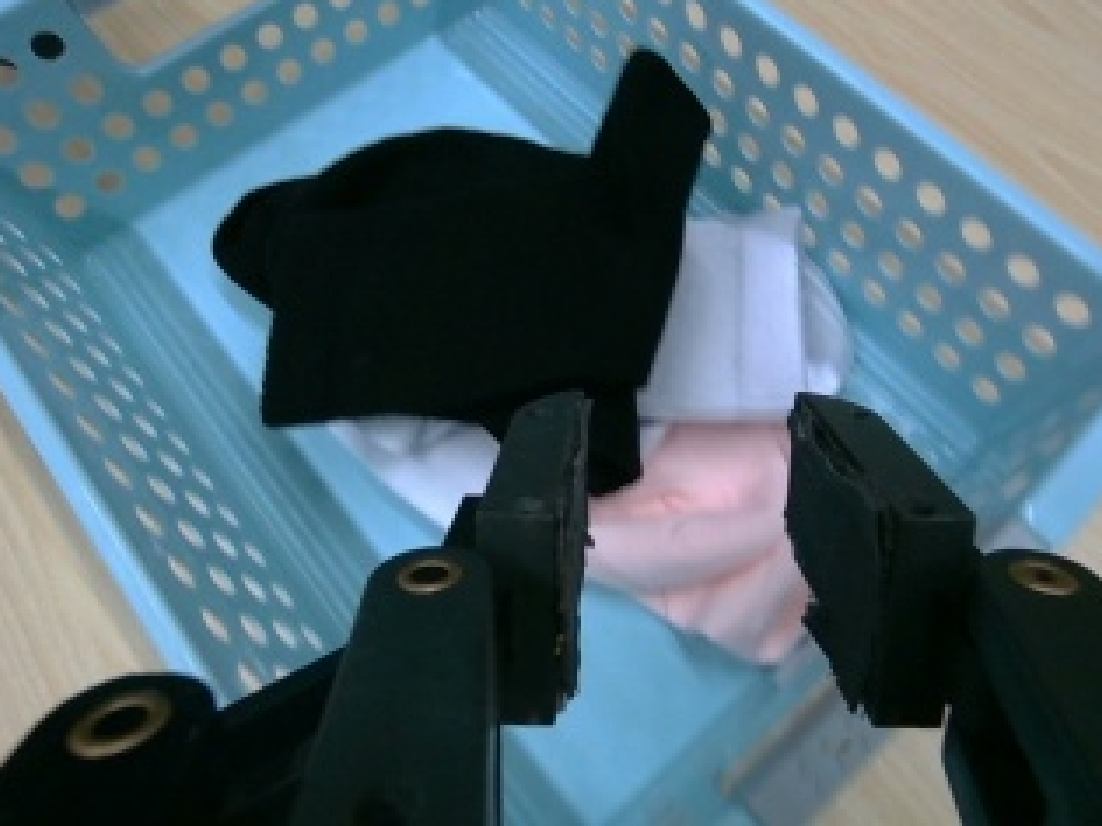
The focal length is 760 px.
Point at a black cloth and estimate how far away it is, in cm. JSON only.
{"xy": [460, 267], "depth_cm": 23.0}
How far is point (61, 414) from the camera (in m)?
0.17
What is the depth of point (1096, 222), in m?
0.28
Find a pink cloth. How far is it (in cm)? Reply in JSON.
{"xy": [690, 551], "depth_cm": 21.6}
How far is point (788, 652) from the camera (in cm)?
20.9
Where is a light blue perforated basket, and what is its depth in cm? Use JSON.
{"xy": [68, 166], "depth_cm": 25.3}
